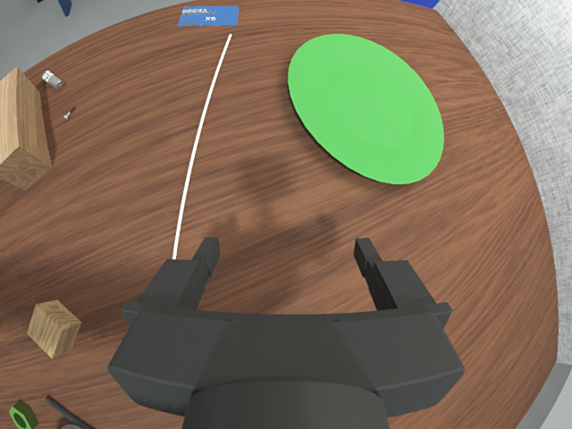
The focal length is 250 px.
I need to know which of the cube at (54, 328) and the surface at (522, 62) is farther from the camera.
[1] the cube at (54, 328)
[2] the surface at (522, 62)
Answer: 2
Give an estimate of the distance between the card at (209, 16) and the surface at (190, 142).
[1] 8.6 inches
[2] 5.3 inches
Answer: 1
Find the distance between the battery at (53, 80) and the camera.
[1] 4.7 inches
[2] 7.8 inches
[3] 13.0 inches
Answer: 2
